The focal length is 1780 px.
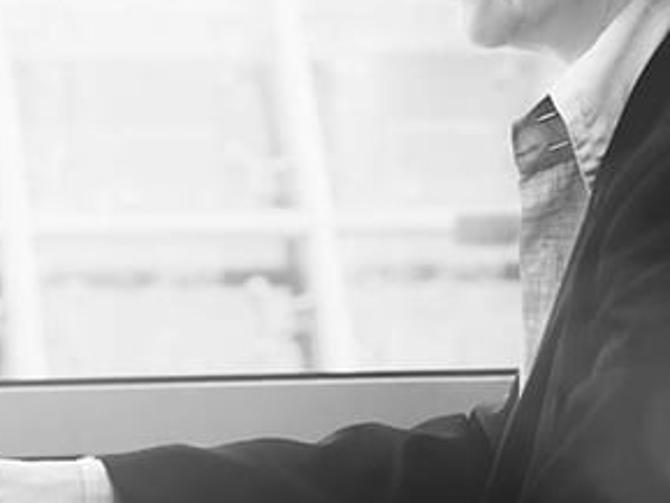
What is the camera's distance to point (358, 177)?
16.5ft

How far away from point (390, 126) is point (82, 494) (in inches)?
154

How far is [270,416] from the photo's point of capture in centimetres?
187

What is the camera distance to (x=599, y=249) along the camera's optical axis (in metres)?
1.02

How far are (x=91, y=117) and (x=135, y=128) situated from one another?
142 millimetres

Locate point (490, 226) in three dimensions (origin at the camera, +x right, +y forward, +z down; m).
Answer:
(0.39, 4.59, -0.07)

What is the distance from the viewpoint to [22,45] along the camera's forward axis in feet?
15.8

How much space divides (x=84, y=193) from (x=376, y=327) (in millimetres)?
905

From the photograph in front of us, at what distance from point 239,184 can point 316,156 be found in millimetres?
230

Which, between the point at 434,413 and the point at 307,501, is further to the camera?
the point at 434,413

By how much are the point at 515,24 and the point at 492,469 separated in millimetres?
302

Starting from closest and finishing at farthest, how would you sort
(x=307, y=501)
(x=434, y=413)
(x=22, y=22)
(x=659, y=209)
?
(x=659, y=209), (x=307, y=501), (x=434, y=413), (x=22, y=22)

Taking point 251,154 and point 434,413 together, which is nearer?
point 434,413

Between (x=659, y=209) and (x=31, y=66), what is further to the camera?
(x=31, y=66)

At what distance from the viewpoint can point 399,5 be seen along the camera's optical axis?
16.6 ft

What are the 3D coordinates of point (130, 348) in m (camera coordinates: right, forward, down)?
(-0.62, 5.38, 0.30)

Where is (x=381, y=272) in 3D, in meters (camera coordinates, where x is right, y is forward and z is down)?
(0.13, 5.02, 0.06)

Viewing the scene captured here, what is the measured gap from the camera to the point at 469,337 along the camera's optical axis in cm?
549

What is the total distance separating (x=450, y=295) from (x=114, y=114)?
42.9 inches

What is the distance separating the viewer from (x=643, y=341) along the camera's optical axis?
905 millimetres

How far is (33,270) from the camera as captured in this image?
188 inches

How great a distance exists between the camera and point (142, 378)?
6.10ft

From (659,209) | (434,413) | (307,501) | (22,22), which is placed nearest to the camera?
(659,209)
